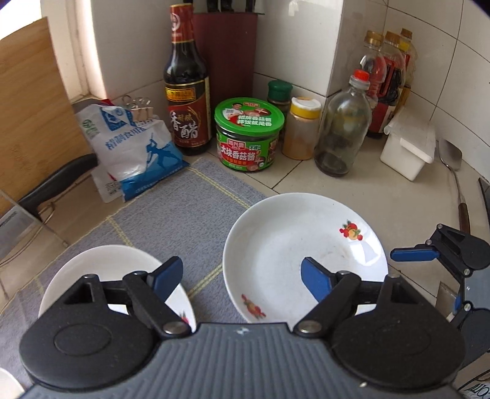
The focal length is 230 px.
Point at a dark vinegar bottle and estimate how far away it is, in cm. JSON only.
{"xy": [186, 78], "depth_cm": 27.3}
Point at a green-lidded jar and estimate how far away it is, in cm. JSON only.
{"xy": [249, 125], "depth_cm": 29.8}
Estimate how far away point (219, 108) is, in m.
0.319
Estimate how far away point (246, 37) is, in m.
0.298
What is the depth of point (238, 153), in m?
0.322
